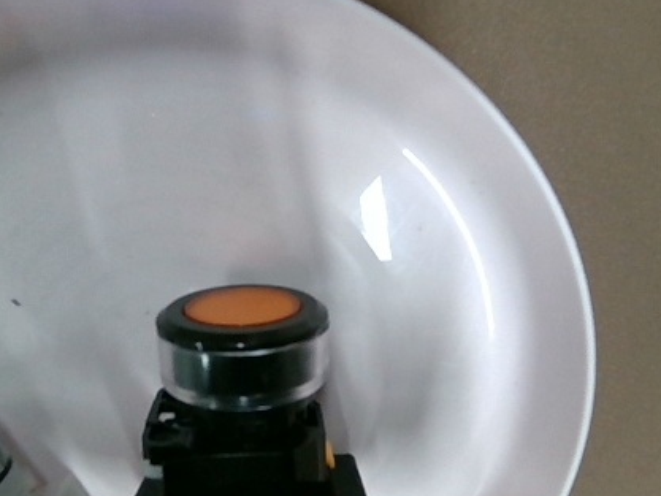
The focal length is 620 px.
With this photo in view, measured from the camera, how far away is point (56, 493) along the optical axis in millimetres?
143

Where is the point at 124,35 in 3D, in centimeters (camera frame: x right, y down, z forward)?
(-4.0, -4.1, 11.6)

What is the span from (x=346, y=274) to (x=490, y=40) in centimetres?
5.8

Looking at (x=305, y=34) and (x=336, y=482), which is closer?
(x=305, y=34)

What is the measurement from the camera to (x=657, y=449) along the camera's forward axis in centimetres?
16.1

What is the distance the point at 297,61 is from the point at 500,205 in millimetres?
51

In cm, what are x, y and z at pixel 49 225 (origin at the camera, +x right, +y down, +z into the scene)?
(-6.2, -0.5, 13.1)

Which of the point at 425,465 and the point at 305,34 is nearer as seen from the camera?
the point at 305,34

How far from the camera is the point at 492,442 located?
150mm

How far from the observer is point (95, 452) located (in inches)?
5.82

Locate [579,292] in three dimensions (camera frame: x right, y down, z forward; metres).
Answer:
(0.051, 0.009, 0.129)

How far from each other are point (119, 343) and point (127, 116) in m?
0.05

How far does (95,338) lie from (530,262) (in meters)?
0.10

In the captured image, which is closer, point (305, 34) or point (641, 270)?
point (305, 34)

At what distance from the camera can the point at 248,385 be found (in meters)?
0.11

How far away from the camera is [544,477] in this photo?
144 mm

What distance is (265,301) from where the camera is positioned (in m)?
0.12

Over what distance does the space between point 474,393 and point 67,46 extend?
0.12m

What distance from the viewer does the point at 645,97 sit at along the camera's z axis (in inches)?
5.34

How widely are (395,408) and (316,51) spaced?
85 mm

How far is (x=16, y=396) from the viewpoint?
142mm
